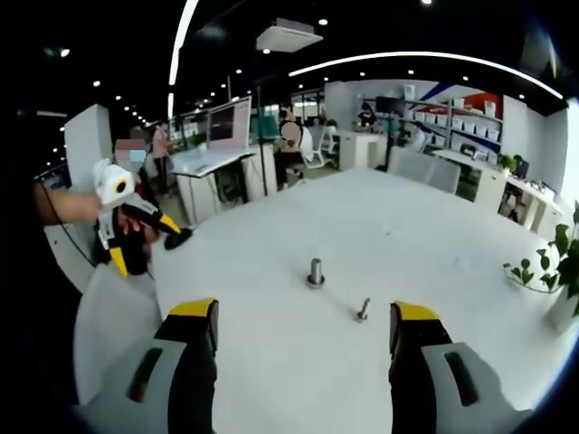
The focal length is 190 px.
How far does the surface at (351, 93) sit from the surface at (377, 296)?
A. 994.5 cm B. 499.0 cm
B
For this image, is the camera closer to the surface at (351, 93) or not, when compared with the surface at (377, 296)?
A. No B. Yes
A
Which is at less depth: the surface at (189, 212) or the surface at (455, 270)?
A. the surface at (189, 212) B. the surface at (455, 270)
B
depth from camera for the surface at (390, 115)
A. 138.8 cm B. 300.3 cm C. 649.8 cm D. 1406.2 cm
B
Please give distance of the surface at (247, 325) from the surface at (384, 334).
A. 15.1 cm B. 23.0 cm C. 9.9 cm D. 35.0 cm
B
